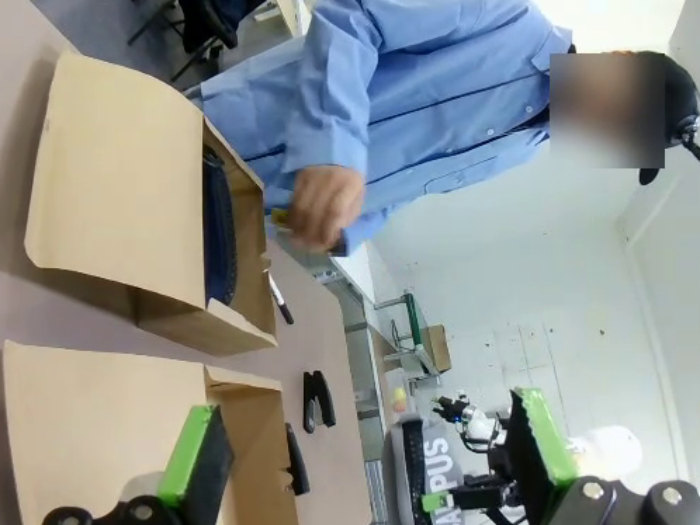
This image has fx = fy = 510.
Operator: closer to camera: point (45, 235) or point (673, 240)?
Robot: point (45, 235)
Operator: Please compute the straight-line distance between point (673, 240) and point (647, 264).
Robot: about 1.7ft
Operator: Need the closer of point (387, 296) and point (391, 458) to the camera.
Robot: point (391, 458)
Operator: Looking at this photo, what's the depth of point (364, 362)?
Robot: about 6.9ft
Operator: Point (130, 346) is how far from the camera?
Robot: about 1.5ft
Operator: In this picture, how far from the camera is point (647, 264)?
Robot: about 12.3ft
Operator: Could you tell me how far apart point (364, 362) and point (387, 296) really are?
Robot: about 1.5ft
